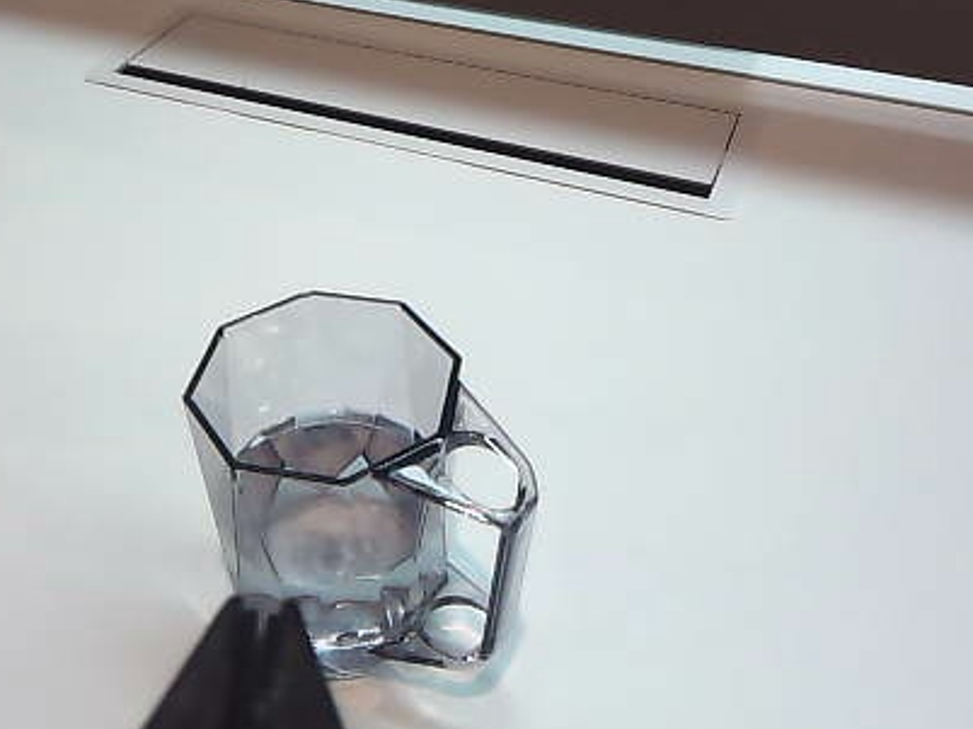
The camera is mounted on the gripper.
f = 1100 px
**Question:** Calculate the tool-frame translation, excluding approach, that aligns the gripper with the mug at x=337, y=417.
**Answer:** 7 mm left; 174 mm down

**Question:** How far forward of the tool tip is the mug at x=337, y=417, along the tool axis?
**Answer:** 225 mm

